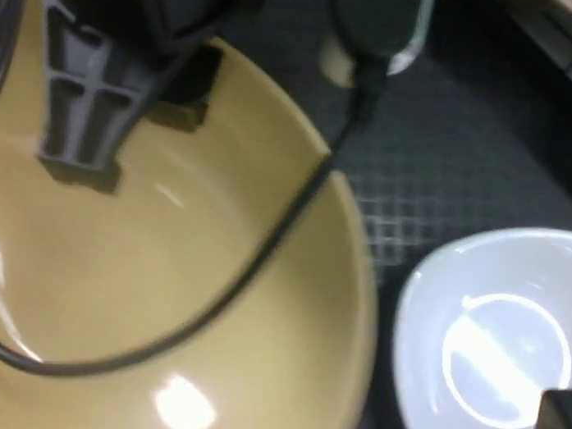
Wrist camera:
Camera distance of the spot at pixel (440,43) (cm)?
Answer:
About 39.3 cm.
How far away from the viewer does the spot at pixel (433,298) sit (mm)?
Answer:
About 360 mm.
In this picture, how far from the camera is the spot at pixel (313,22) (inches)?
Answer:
About 15.3 in.
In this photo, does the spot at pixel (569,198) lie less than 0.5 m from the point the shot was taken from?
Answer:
Yes.
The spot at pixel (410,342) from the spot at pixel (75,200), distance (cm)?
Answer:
About 17.4 cm.
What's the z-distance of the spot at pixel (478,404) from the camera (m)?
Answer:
About 0.373 m.
